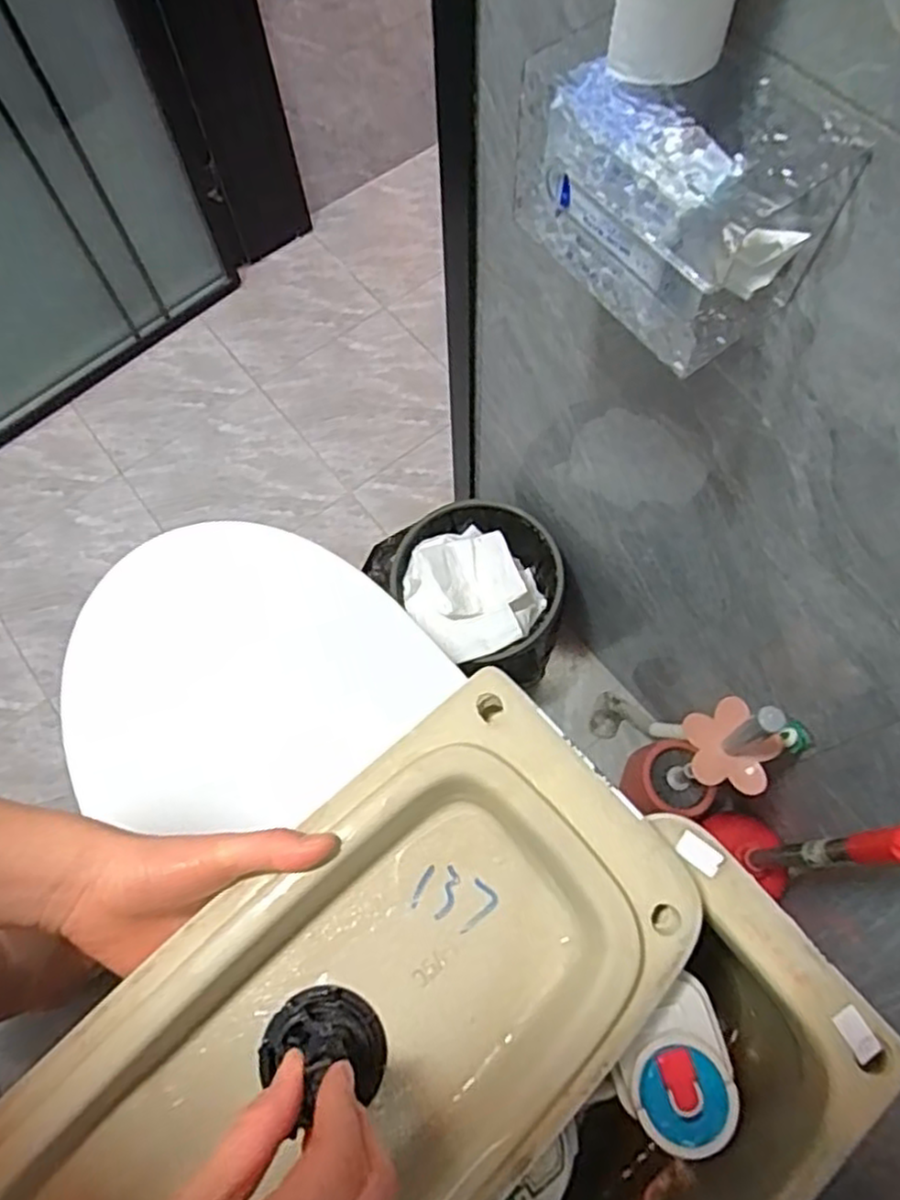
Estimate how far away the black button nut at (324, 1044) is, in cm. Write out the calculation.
Opposite edges: (259, 1081), (384, 1029)
Physical size ≈ 6.3 cm
Apparent size = sqrt((384 - 259)^2 + (1081 - 1029)^2) = 135 px
Focal length ≈ 720 px
Depth = focal length * physical size / apparent size = 720 * 6.3 / 135 = 33.6 cm
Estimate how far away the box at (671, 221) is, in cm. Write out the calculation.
Opposite edges: (533, 56), (793, 299)
Physical size ≈ 21.4 cm
Apparent size = sqrt((793 - 533)^2 + (299 - 56)^2) = 356 px
Depth = focal length * physical size / apparent size = 720 * 21.4 / 356 = 43.3 cm
